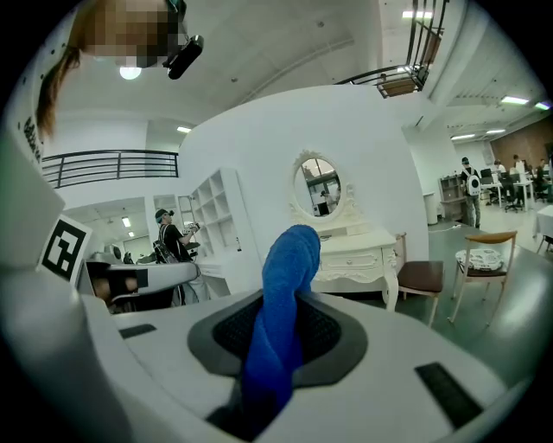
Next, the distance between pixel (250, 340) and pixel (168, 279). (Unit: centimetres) About 11.9cm
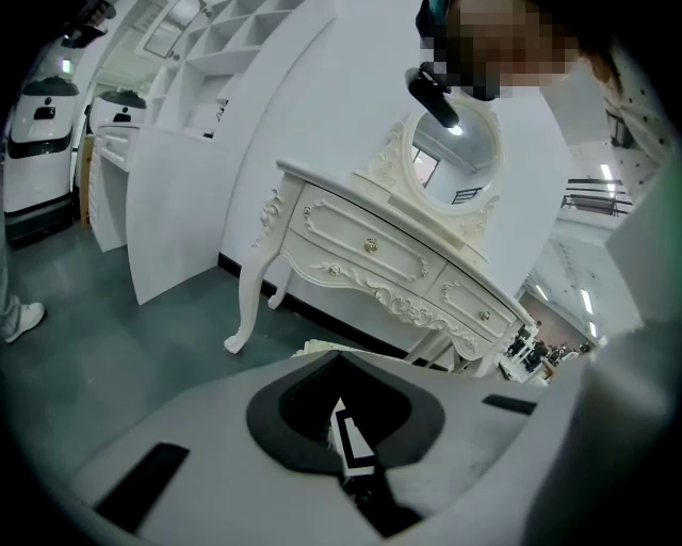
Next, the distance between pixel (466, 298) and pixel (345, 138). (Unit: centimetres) About 80.3cm
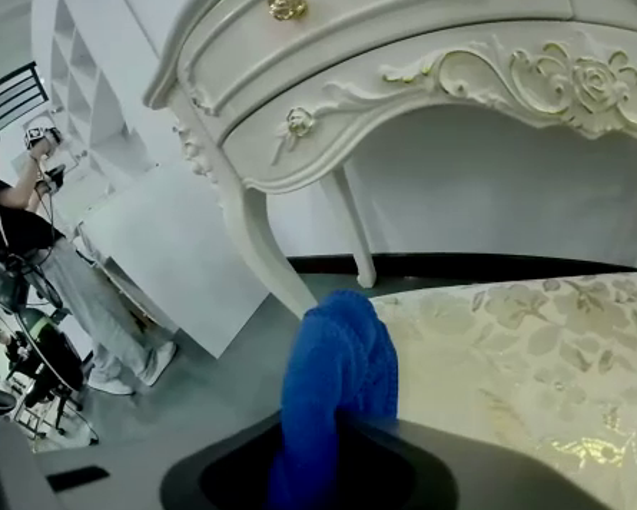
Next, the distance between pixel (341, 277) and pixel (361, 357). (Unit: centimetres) About 85.7cm
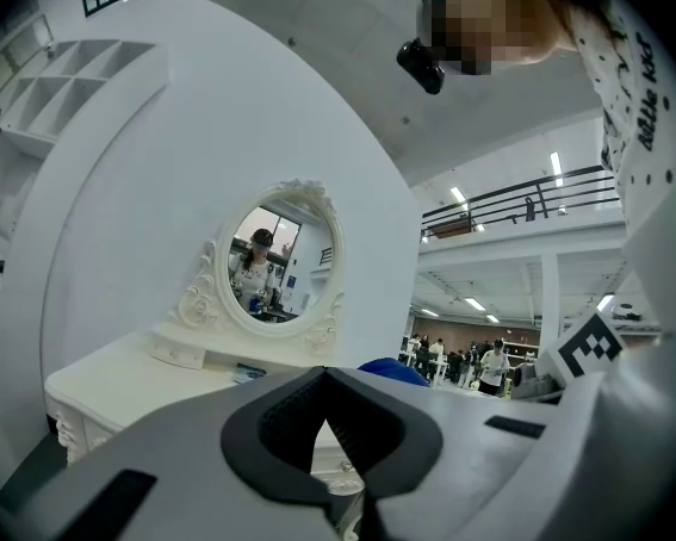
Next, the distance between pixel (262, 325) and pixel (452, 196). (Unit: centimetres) About 617.6cm
